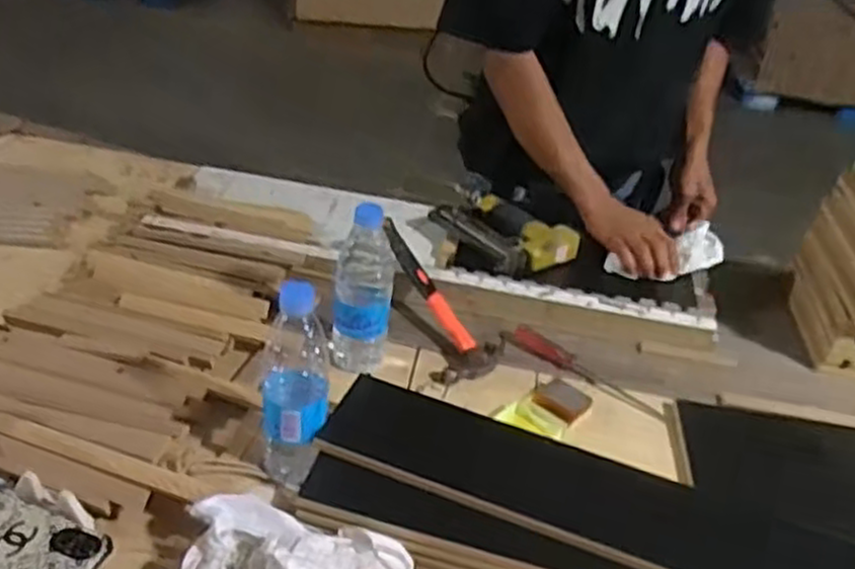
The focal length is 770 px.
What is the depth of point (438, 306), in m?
0.98
